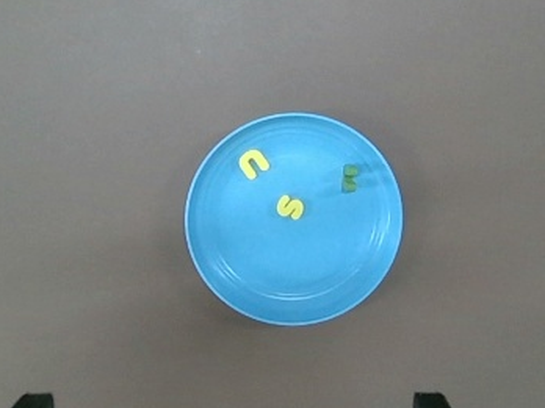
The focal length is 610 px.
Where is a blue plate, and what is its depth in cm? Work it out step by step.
Position in the image: (295, 200)
Edges: (185, 218), (401, 218)
Size in the image = 401 − 185 = 216 px
Real size ≈ 19.6 cm
Depth = focal length × real size / size in the image = 610 × 19.6 / 216 = 55.4 cm
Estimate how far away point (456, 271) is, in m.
0.59
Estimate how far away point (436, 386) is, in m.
0.60
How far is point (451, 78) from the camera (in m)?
0.56
